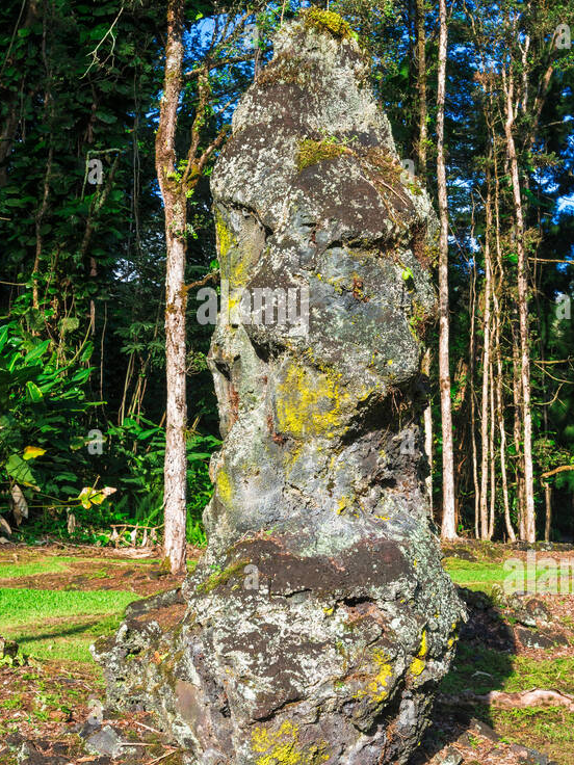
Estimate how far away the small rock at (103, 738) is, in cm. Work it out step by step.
Endpoints: (81, 737), (121, 737)
Real span ≈ 19.1 cm
Apparent span = 121 − 81 = 40 px
Focal length ≈ 920 px
Distance = focal length × real span / apparent span = 920 × 19.1 / 40 = 439.3 cm
